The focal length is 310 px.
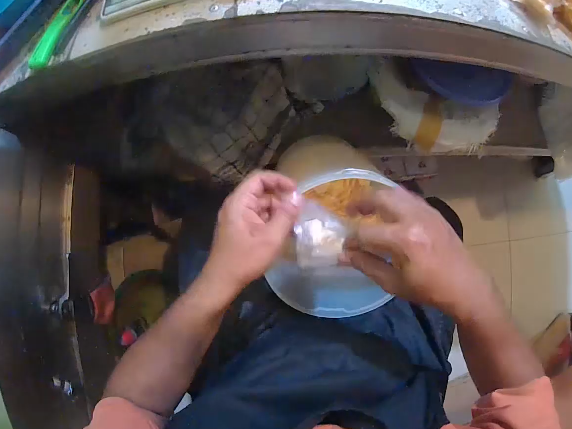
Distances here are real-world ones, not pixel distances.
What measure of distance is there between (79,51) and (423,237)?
0.425 meters

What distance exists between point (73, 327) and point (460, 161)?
3.956ft

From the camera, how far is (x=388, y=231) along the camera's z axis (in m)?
0.241

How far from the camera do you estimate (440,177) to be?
97.2 centimetres

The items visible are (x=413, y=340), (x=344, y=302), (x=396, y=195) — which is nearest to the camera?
(x=396, y=195)

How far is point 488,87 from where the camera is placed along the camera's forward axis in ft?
1.668

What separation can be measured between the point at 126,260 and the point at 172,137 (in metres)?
0.634

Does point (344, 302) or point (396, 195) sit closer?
point (396, 195)

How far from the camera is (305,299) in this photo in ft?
1.516

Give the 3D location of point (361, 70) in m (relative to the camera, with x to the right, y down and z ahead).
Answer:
(0.179, -0.339, 0.653)

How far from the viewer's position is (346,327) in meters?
0.435

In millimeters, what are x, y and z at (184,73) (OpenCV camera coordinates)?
(-211, -294, 567)

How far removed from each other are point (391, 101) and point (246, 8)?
1.350 ft

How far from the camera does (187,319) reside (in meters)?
0.286

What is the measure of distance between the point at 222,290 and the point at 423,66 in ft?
1.835

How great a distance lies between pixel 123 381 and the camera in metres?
0.288

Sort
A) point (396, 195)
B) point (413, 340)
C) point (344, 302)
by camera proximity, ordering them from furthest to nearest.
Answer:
point (344, 302), point (413, 340), point (396, 195)

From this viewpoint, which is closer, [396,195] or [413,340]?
[396,195]

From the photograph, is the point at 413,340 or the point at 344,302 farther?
the point at 344,302

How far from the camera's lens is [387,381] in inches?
10.95

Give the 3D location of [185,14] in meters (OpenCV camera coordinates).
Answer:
(-0.107, -0.215, 0.264)

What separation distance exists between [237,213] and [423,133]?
0.472m

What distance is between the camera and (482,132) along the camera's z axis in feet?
1.759
